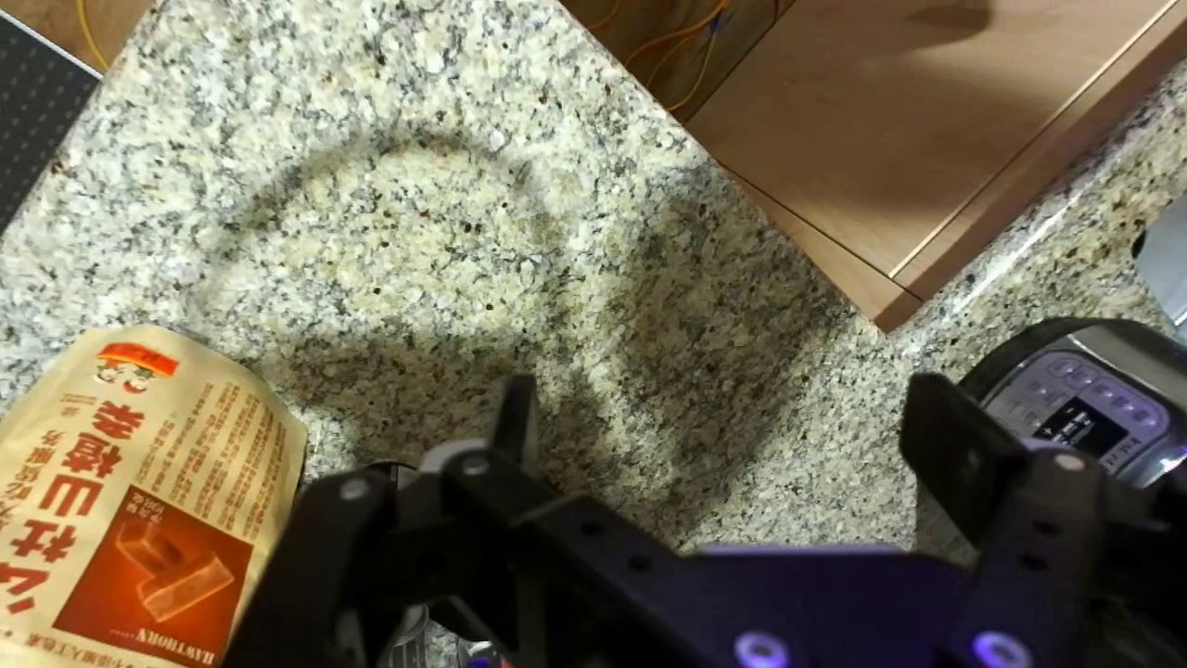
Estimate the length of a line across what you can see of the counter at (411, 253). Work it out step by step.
Actual span ≈ 75.7 cm
Edges: (19, 214), (1042, 318)
Span in the image = √((1042 - 19)² + (318 - 214)²) = 1028 px
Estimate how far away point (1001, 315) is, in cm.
59.8
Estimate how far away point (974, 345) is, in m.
0.61
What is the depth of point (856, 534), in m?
0.69
